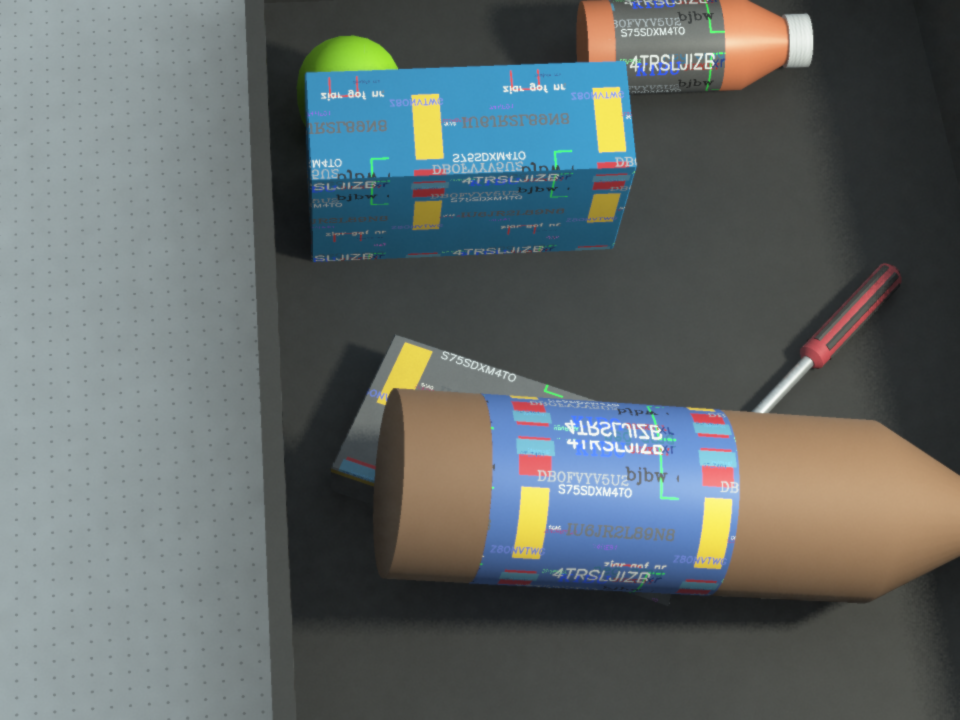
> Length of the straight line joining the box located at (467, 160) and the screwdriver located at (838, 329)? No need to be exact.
~22 cm.
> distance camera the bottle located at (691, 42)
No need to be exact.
~131 cm.
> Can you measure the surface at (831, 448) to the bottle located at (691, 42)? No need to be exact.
~30 cm.
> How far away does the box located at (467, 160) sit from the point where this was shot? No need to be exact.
~118 cm.
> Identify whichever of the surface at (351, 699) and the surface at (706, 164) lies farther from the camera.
The surface at (706, 164).
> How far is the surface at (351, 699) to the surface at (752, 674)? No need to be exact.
~19 cm.
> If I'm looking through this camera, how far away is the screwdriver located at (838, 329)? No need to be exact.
~124 cm.
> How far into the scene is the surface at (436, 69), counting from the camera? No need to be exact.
~120 cm.
